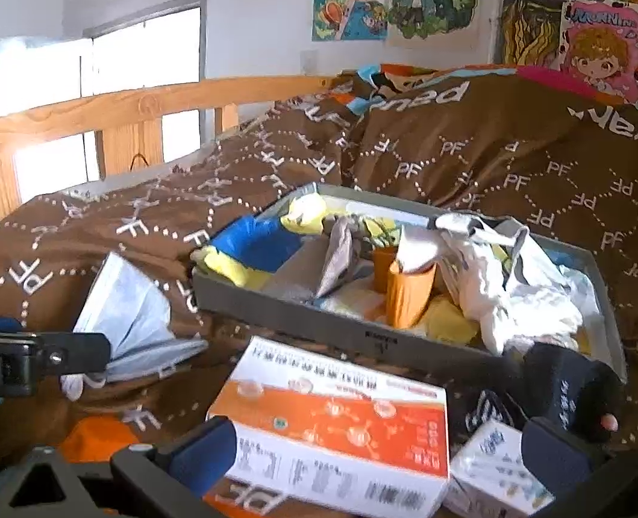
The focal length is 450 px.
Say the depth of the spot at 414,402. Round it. About 24 cm.
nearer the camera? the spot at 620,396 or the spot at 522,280 The spot at 620,396.
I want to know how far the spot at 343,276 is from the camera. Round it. About 35 cm.
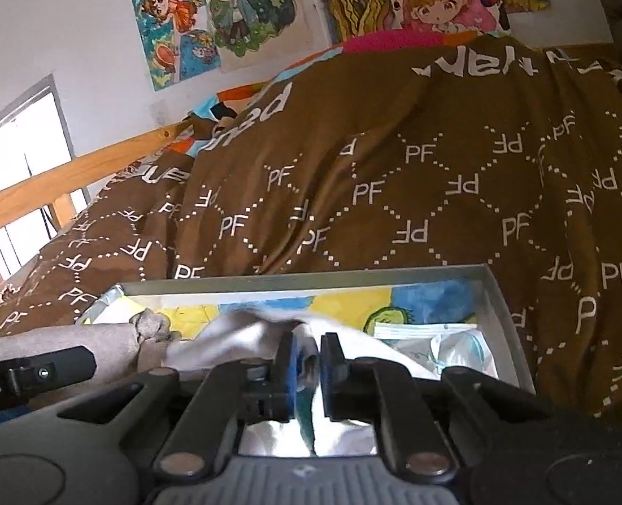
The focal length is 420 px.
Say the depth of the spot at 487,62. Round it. About 46 cm.
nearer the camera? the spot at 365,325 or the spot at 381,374 The spot at 381,374.
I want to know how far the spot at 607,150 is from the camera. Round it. About 32 cm.
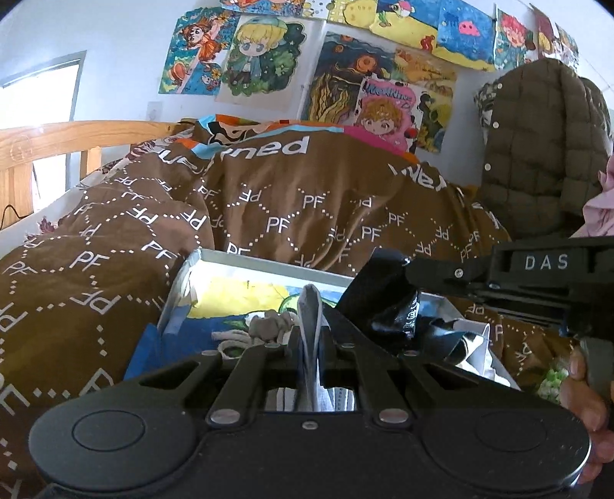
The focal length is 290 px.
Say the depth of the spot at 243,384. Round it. About 7 cm.
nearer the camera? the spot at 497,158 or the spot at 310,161 The spot at 310,161.
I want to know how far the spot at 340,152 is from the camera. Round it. About 53 cm.
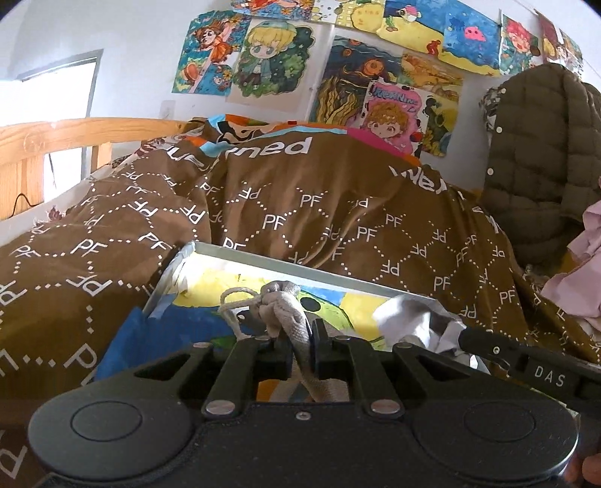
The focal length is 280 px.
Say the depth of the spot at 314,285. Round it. About 35 cm.
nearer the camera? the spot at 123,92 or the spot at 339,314 The spot at 339,314.
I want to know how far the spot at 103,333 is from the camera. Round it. About 16 cm.
